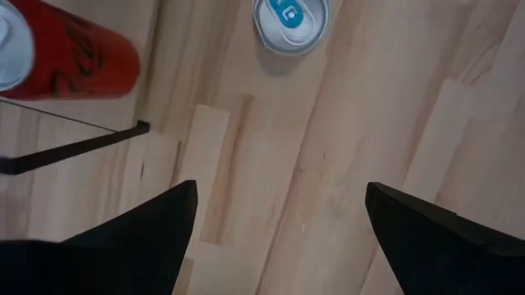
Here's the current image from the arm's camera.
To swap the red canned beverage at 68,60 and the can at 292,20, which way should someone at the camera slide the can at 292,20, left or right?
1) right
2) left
2) left
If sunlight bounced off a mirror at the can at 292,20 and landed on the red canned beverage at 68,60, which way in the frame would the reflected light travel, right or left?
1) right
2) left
2) left
